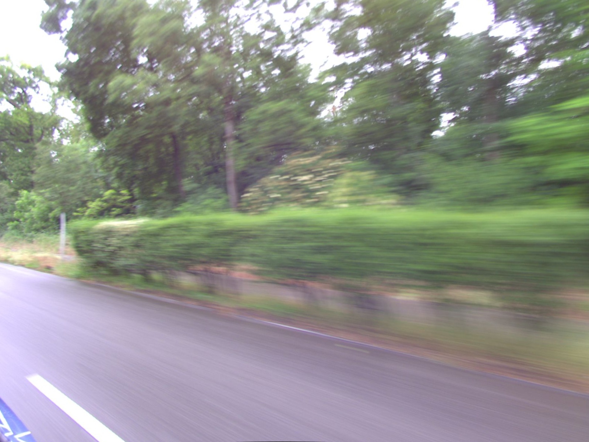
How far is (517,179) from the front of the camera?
393 inches

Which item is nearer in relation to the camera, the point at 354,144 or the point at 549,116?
the point at 549,116

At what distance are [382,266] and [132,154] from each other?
18.1 metres

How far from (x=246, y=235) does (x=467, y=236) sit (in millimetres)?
3540

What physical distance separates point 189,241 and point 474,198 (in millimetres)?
8863

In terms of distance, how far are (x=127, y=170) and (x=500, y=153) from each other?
16951 millimetres

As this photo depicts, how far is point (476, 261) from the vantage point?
4046 mm

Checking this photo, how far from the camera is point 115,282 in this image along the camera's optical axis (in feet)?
33.3

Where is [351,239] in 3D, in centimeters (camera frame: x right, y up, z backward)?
(78, -24, -506)

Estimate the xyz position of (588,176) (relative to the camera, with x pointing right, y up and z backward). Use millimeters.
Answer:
(7114, 1048, -9096)

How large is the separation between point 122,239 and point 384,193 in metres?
8.76

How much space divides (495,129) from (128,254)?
12378 mm

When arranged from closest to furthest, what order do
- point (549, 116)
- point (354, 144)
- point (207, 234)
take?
point (207, 234)
point (549, 116)
point (354, 144)

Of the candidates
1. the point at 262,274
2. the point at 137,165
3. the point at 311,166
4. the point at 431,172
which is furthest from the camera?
the point at 137,165

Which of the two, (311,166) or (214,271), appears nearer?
(214,271)

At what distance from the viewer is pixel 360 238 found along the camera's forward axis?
5.03 m

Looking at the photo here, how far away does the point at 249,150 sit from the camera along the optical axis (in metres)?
16.0

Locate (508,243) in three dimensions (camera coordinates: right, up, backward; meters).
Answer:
(2.25, -0.23, -3.94)

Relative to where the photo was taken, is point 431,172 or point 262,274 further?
point 431,172

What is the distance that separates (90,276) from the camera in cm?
1112

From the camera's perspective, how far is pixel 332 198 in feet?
42.0

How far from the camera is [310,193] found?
46.3 ft

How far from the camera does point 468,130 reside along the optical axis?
1124 cm
